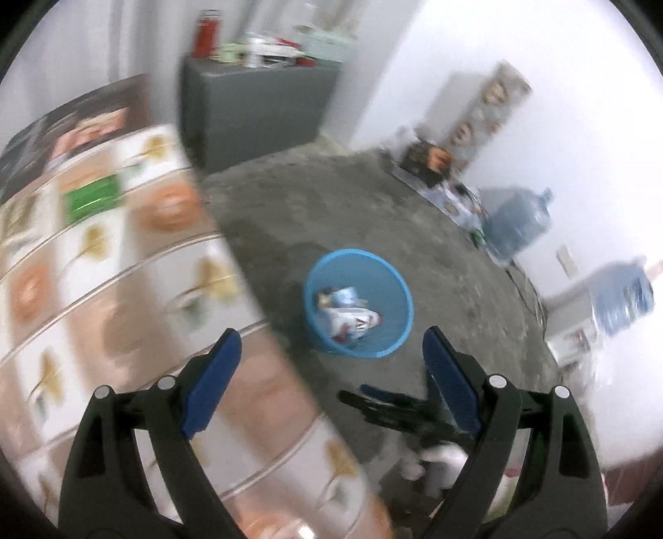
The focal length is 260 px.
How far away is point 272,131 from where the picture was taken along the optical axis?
34.73 inches

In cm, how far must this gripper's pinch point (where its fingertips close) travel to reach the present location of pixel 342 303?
52.2

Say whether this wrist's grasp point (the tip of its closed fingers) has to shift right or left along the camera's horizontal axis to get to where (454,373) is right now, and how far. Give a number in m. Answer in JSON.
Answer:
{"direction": "right", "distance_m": 0.046}

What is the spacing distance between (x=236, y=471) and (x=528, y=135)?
61.18 inches

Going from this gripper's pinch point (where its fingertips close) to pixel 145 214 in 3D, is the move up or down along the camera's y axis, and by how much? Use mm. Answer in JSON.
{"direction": "up", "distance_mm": 85}

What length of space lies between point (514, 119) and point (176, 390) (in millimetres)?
1516

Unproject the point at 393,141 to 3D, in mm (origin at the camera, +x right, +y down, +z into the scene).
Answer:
(332, -678, 1265)

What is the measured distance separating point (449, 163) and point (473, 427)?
1219 millimetres

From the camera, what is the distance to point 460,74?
1.002 m

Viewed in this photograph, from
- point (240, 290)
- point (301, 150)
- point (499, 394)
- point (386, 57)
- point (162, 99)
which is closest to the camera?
point (499, 394)

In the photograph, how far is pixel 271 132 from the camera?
87.9 cm

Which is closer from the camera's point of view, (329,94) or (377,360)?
(377,360)

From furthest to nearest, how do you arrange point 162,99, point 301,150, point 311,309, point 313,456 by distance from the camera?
1. point 301,150
2. point 162,99
3. point 311,309
4. point 313,456

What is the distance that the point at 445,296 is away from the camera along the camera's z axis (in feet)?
3.040

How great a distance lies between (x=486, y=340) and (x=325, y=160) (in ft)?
3.474

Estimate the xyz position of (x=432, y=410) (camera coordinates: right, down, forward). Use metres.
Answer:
(0.121, 0.177, 0.256)

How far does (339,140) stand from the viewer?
1.162 metres

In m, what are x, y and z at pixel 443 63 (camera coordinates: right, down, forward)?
(0.562, -1.020, 0.905)

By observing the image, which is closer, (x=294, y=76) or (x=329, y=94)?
(x=294, y=76)

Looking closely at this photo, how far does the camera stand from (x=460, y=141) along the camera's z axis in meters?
1.053

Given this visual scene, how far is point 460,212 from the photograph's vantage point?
1.146 metres

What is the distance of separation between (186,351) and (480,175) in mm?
1527

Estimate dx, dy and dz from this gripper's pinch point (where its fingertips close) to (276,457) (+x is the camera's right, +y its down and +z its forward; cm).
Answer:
(-4.2, 10.9, 1.5)

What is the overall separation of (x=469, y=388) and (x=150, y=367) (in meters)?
0.202

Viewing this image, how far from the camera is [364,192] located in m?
1.062

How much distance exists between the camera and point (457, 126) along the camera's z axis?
41.29 inches

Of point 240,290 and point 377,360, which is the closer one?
point 240,290
